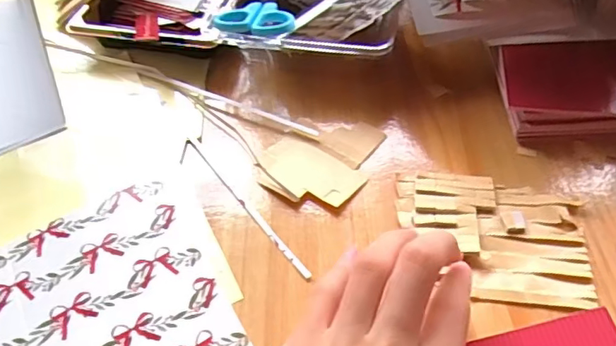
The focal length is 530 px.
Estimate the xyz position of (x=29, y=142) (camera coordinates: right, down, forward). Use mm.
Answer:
(-172, -19, 326)

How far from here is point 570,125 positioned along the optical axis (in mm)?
289

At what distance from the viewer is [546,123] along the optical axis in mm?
290

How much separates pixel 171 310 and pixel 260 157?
10.0 cm

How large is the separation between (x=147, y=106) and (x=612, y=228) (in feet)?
0.897

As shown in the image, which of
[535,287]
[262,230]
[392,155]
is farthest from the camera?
[392,155]

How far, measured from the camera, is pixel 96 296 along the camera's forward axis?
0.833 feet

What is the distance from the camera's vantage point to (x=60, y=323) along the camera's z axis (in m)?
0.247

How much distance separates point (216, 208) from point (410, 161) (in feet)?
0.363

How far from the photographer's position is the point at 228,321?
0.793 ft

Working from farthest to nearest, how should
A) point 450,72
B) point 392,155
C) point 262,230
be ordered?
point 450,72 → point 392,155 → point 262,230

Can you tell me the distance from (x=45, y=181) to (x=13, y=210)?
2.3 centimetres

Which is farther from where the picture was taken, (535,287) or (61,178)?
(61,178)

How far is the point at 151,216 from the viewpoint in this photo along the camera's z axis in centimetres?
28.2

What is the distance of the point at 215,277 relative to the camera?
257 mm

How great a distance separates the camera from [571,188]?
0.277 meters

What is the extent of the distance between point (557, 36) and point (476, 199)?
12.9cm

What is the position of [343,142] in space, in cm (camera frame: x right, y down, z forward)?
(2.1, -1.8, 31.1)

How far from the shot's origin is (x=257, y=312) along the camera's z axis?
24.5 cm

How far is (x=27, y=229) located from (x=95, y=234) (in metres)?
0.039

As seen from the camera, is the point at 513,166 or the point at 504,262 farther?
the point at 513,166

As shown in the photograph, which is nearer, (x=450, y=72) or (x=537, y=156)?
(x=537, y=156)

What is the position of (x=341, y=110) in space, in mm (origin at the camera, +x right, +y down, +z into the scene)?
(21, -39, 330)
